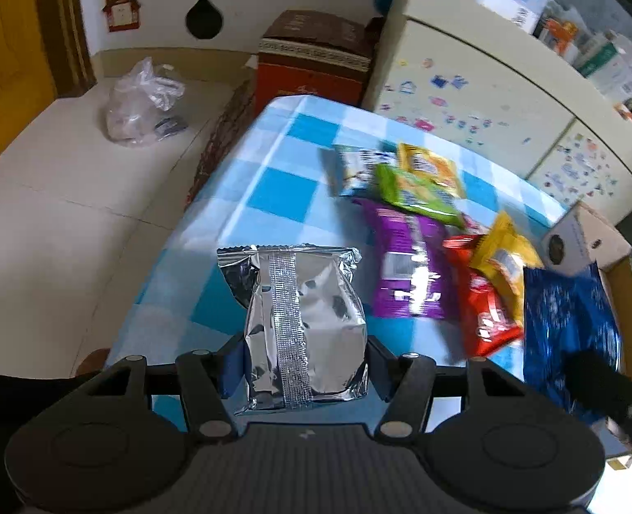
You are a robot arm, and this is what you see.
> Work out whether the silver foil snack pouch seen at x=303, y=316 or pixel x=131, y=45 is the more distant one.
Pixel x=131, y=45 is the farther one.
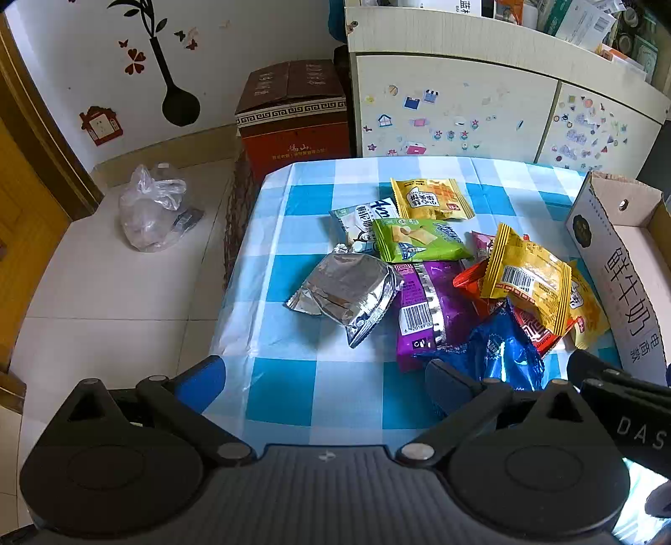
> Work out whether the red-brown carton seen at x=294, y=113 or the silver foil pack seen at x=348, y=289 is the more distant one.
The red-brown carton is the farther one.
